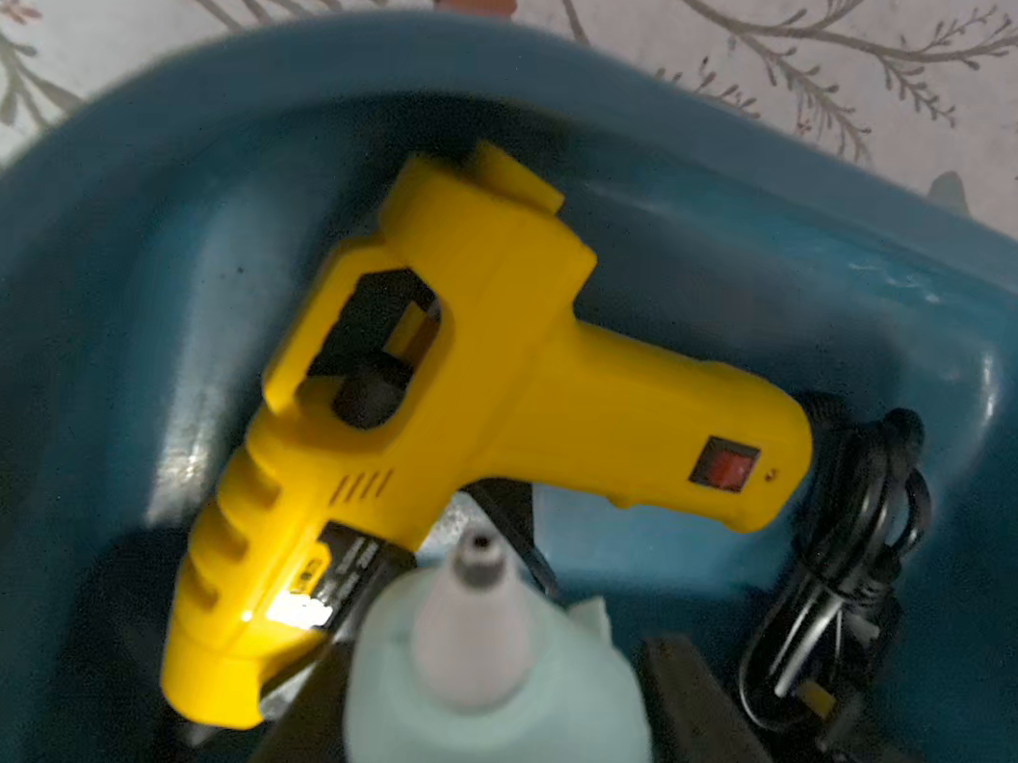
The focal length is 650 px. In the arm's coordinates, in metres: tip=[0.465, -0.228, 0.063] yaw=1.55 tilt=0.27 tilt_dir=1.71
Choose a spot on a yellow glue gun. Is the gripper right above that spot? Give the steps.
Yellow glue gun: pixel (444, 396)
Going straight down, the gripper lands at: (478, 515)
Offset right in the picture ≈ -0.007 m
Offset up in the picture ≈ 0.035 m
Picture right, in the arm's axes = (cos(yaw), sin(yaw)) = (cos(1.55), sin(1.55)) = (0.021, 1.000)
Picture up, in the arm's axes = (-sin(yaw), cos(yaw)) = (-1.000, 0.021)
Move = offset right · picture right + offset up · picture up = -0.007 · (0.021, 1.000) + 0.035 · (-1.000, 0.021) = (-0.035, -0.006) m
Goal = tip + move = (0.465, -0.228) + (-0.035, -0.006) = (0.430, -0.234) m
Distance to move = √((-0.035)² + (-0.006)²) = 0.036 m
Lined up (within 0.02 m)? 0.036 ≥ 0.02, so no
